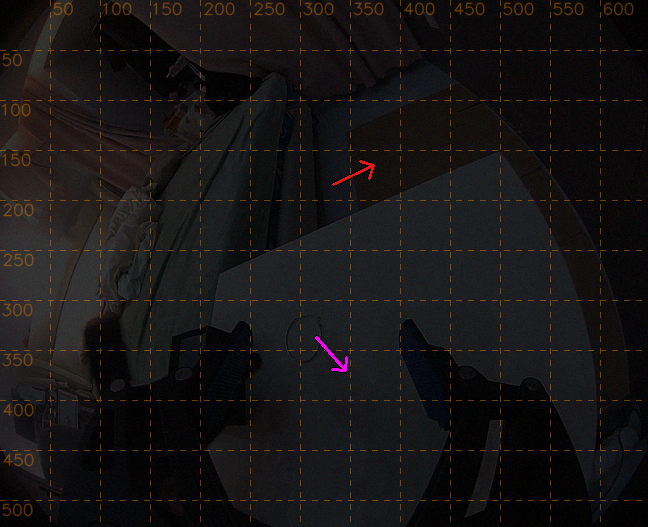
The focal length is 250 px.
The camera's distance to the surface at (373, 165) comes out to 0.984m.
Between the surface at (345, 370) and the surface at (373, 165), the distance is 0.936m.
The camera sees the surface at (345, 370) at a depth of 0.212m.
